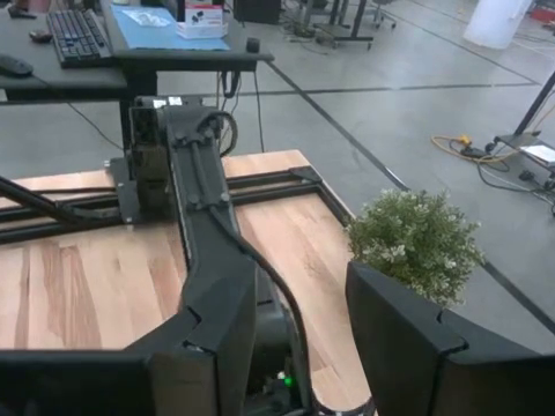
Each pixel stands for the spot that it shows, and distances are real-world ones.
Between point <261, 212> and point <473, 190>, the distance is 7.7 feet.
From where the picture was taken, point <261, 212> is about 2.6 feet away.
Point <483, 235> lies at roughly 7.5 feet from the camera.
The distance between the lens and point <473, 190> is 8.7 feet.
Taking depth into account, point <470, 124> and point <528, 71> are 7.3 feet apart.
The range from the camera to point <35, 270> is 1.9 feet.
